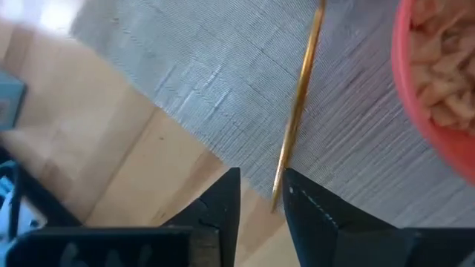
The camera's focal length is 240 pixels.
Query: Which way is the gold spoon at pixel x=298, y=104 from the gripper, left or right? Tell me briefly.
Result: Hmm, right.
Query: How much higher or lower than the tool line is the gold spoon at pixel x=298, y=104, as seen by the wrist camera? Answer in a sentence.
Result: Jog 18mm up.
Query: Distance the end effector must still advance to draw even with the gold spoon at pixel x=298, y=104? Tell me briefly.
Result: About 72mm along the axis.
